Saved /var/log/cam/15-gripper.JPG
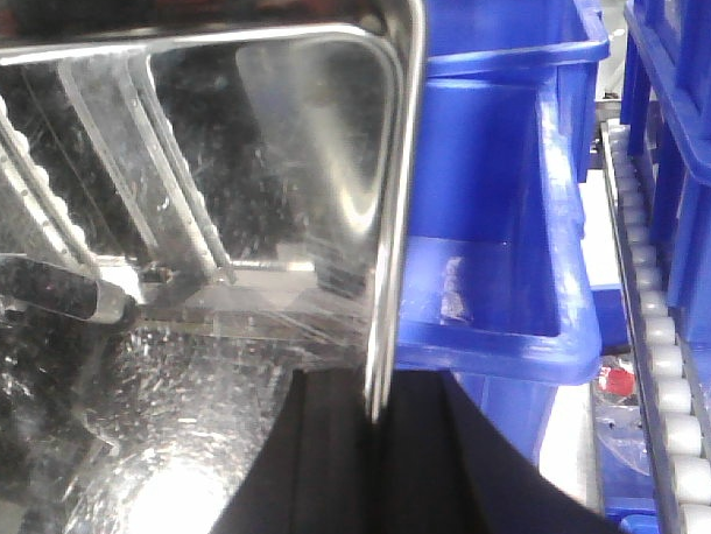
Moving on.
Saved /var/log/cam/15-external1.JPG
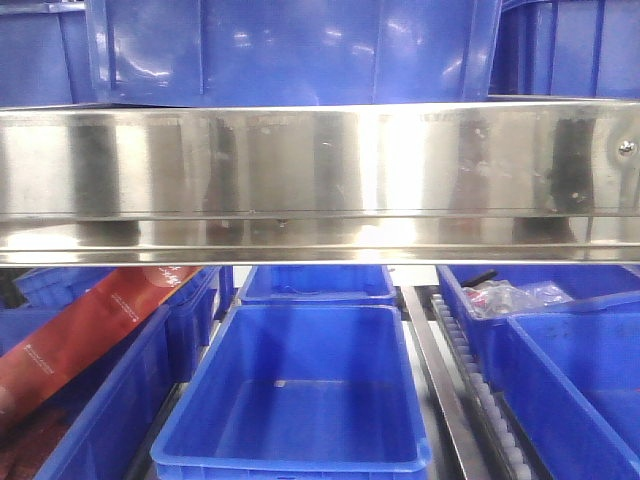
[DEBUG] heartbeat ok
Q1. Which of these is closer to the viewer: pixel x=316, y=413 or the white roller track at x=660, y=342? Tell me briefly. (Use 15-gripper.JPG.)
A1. The closer one is pixel x=316, y=413.

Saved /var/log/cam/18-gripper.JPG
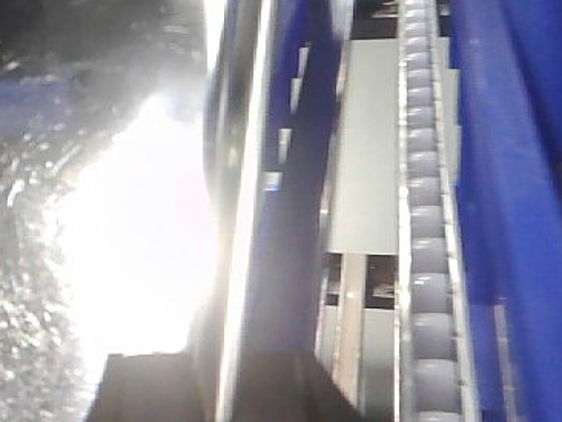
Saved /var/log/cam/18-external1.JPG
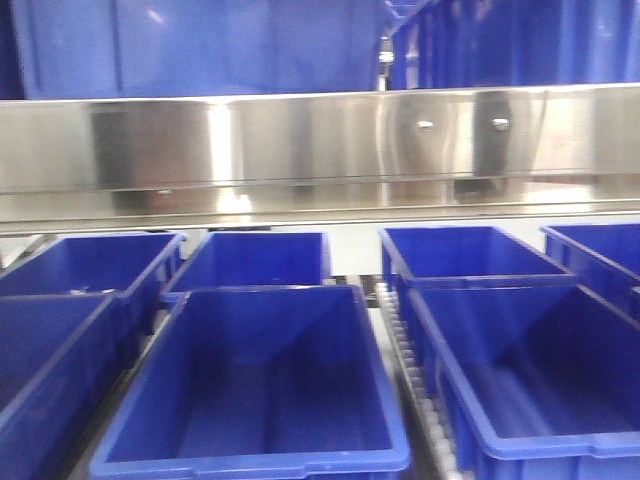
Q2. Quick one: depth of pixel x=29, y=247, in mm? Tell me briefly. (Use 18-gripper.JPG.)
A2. That's 215 mm.

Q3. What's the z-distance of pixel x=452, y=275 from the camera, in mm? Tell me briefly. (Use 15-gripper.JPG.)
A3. That's 625 mm.

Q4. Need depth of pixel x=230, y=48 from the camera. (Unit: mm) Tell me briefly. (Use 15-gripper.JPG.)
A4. Looks like 210 mm.

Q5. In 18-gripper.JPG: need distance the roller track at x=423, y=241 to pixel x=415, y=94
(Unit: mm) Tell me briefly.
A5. About 198 mm apart.

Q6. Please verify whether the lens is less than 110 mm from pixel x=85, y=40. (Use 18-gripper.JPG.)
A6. no

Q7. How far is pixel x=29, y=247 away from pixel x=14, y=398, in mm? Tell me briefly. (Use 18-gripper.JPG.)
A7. Around 43 mm.

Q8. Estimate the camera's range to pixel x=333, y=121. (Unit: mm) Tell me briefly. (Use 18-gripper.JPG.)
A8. It's roughly 586 mm from the lens.

